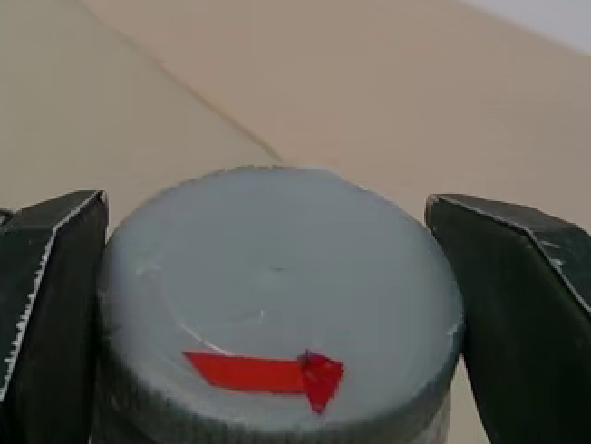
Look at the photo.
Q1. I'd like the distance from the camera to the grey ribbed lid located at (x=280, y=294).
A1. It's 8.6 centimeters away.

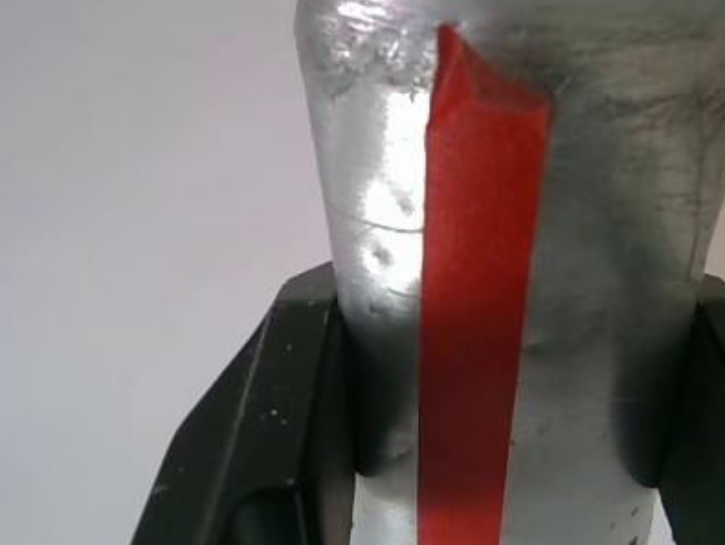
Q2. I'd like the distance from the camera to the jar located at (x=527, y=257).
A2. It's 6.1 centimeters away.

